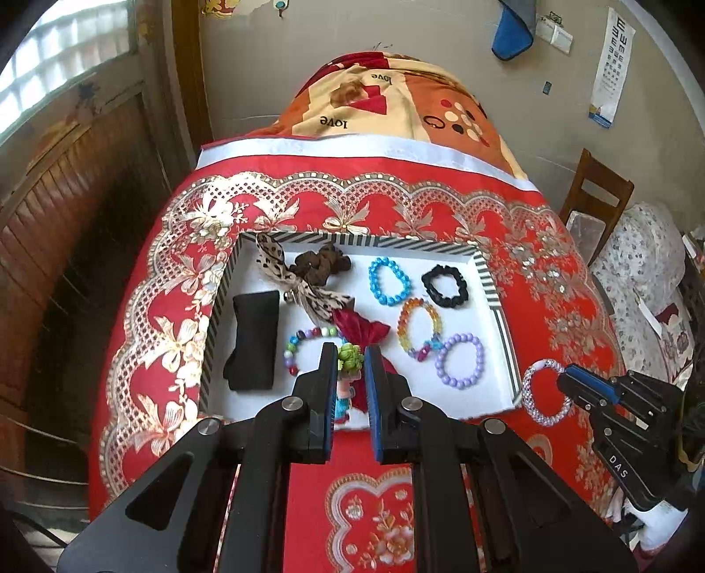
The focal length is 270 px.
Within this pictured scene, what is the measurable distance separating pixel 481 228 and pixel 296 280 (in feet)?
1.099

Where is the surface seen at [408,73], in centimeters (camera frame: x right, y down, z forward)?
(15.1, -54.7, 52.1)

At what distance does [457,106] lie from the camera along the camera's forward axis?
0.513 meters

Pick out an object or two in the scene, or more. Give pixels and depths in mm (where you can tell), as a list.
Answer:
- purple bead bracelet (460,362)
- colourful charm bracelet (348,375)
- wooden chair (594,194)
- black scrunchie (444,287): 350 mm
- black pouch (254,340): 250 mm
- red bow (361,331): 280 mm

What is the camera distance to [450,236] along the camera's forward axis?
412 mm

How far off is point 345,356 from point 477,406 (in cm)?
22.1

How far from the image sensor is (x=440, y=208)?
1.409 ft

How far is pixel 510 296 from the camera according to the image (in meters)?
0.358

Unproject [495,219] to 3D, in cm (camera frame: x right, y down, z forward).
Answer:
(27.1, -12.8, 44.1)

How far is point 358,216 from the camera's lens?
0.407m

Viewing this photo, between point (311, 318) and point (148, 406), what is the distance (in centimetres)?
22.1

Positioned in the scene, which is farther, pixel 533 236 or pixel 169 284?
pixel 533 236

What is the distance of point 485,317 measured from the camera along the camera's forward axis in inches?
12.77

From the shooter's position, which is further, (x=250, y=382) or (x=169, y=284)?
(x=169, y=284)

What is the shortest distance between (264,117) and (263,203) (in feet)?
1.512

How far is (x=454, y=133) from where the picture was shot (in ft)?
1.548

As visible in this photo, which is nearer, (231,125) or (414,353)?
(414,353)

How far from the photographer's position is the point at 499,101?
0.581 metres
